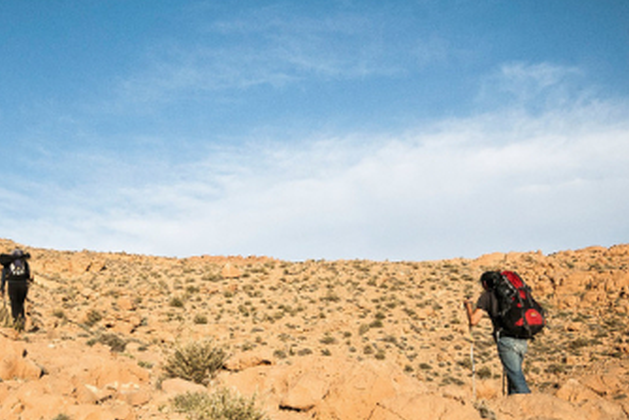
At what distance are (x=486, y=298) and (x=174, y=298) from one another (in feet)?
60.5

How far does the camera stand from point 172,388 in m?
10.6

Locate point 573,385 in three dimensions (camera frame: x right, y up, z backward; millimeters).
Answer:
(5166, -3613, -12099)

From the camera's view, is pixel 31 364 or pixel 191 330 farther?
pixel 191 330

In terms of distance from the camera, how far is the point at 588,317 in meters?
27.0

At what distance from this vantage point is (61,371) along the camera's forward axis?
10.1 metres

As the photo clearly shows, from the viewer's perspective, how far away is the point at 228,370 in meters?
11.7

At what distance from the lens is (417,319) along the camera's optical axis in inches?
1065

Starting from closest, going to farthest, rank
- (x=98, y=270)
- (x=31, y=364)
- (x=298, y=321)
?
(x=31, y=364), (x=298, y=321), (x=98, y=270)

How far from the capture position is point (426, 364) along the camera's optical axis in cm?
2060

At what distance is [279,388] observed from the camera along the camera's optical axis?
390 inches

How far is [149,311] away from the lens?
22901 mm

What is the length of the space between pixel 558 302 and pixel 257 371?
75.5 feet

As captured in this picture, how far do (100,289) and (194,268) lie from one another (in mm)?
11153

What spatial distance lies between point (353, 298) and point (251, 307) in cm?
638

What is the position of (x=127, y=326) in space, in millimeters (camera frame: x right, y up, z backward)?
(-6658, -4169, -18711)

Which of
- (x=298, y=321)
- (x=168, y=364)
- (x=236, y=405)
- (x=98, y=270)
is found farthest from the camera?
(x=98, y=270)

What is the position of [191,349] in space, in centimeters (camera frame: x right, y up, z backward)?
(-282, -317, -1212)

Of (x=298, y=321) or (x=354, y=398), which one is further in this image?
(x=298, y=321)

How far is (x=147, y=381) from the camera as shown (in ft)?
36.7

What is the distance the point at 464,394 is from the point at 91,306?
1671cm

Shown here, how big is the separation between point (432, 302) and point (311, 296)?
6219mm
